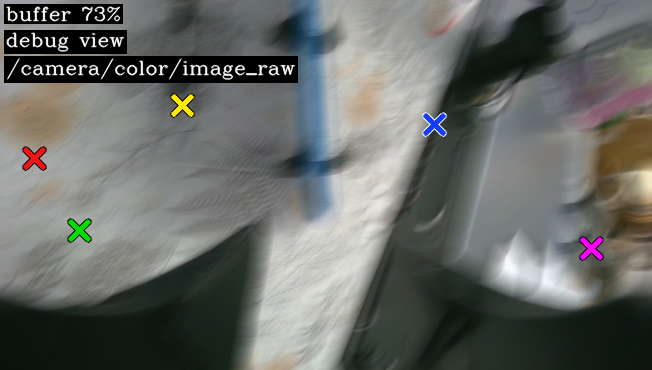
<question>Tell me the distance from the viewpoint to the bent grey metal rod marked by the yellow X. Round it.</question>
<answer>31 centimeters.</answer>
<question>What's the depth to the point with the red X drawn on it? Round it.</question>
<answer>24 centimeters.</answer>
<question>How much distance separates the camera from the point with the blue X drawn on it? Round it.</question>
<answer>53 centimeters.</answer>
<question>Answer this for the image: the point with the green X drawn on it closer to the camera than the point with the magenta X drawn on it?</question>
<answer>Yes.</answer>
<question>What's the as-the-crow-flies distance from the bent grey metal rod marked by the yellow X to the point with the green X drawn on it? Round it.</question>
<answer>13 centimeters.</answer>
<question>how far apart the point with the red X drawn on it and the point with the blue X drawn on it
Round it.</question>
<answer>48 centimeters.</answer>
